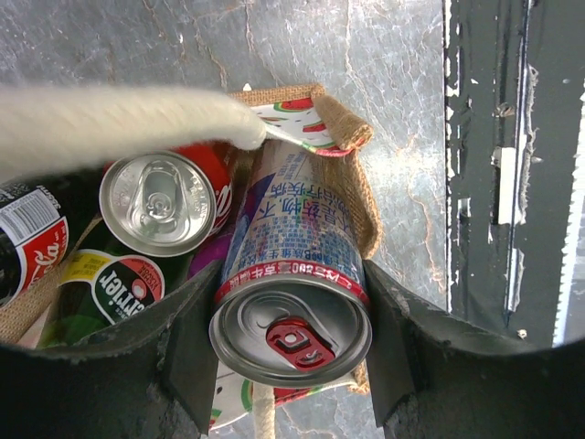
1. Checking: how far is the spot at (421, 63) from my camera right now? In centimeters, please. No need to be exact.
27 centimeters
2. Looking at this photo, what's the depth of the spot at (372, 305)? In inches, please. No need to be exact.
4 inches
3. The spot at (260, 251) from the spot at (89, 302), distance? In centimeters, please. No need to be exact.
10 centimeters
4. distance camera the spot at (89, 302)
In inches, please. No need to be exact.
6 inches
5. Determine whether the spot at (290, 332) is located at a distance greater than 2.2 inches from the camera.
yes
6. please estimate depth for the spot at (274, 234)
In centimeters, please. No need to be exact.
11 centimeters
